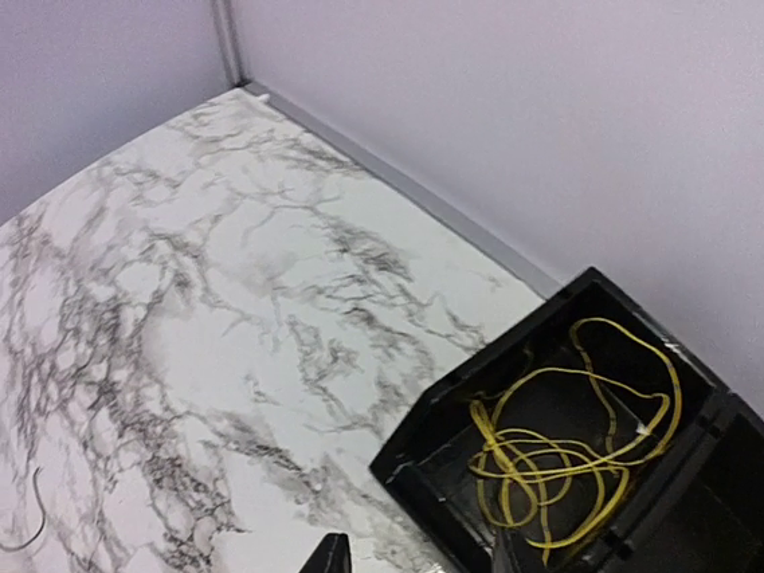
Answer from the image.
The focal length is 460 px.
remaining stroke from the gripper tips to the black bin at (x=412, y=455) = 0.139 meters
the black bin at (x=412, y=455) offset left or right of the jaws = left by 0.004 meters
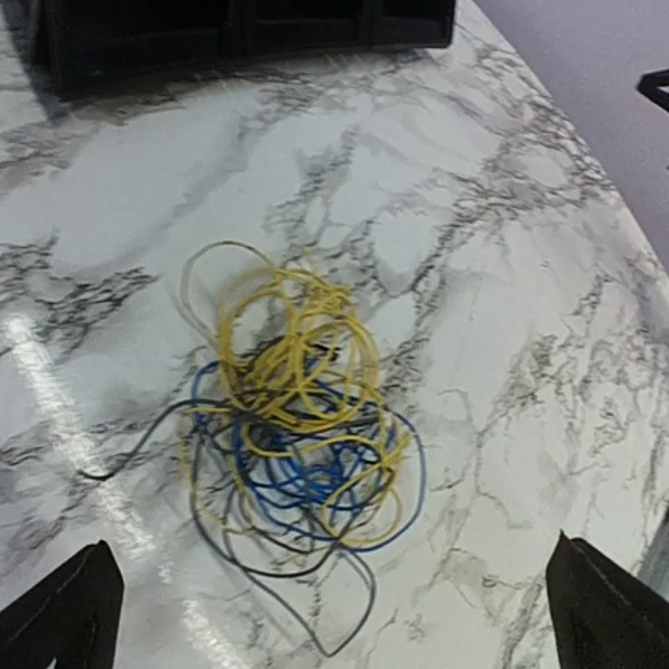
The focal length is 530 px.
remaining stroke from the gripper tips to the black three-compartment bin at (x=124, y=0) = 0.313 meters
the black three-compartment bin offset left or right of the jaws = left by 0.149 meters
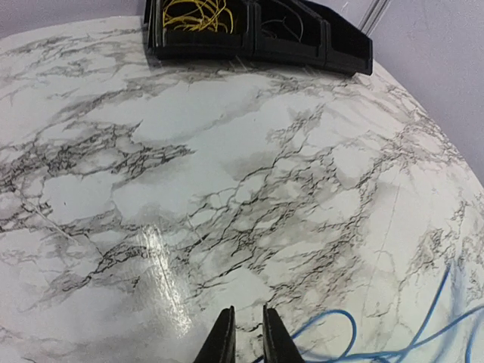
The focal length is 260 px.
remaining stroke from the gripper tips to the black three-compartment bin at (x=290, y=32) = 0.369 meters
the black three-compartment bin at (x=290, y=32) offset left or right of the jaws = right by 0.068 meters
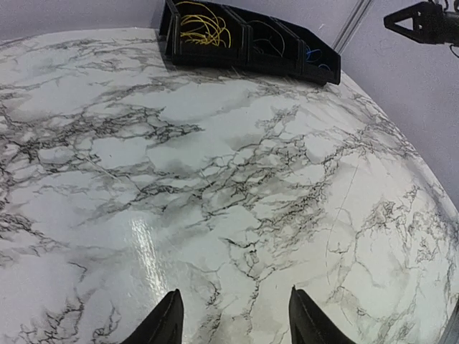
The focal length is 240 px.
remaining stroke from the gripper tips to the black three-compartment bin at (x=208, y=34) = 0.378 meters
the black three-compartment bin at (x=208, y=34) offset left or right of the jaws = left by 0.047 meters
